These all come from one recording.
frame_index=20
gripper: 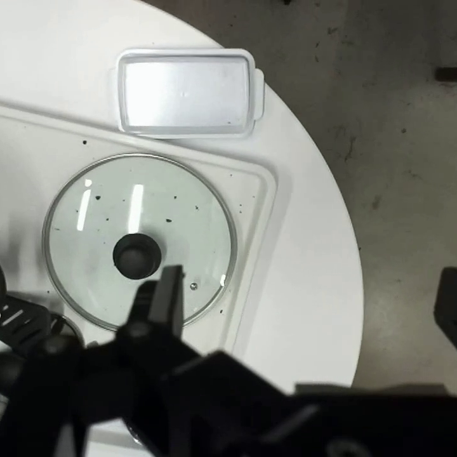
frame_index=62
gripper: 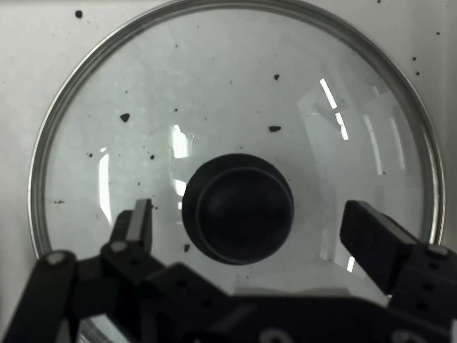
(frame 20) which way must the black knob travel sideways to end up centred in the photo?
right
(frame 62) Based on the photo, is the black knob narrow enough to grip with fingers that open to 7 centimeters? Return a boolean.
true
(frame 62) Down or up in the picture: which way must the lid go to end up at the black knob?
down
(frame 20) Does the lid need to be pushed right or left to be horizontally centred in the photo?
right
